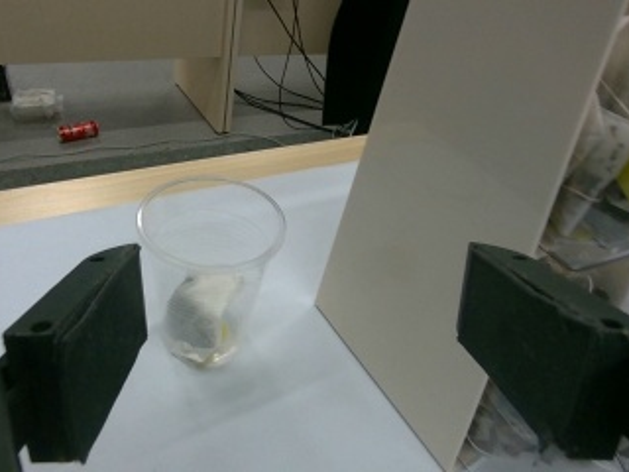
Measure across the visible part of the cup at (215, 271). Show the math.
True size ~ 6.0 cm
Endpoints: (142, 240), (258, 290)
Apparent size = sqrt((258 - 142)**2 + (290 - 240)**2) = 126 px
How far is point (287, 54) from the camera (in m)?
1.670
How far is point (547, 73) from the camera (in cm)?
13.5
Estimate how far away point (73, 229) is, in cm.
31.6
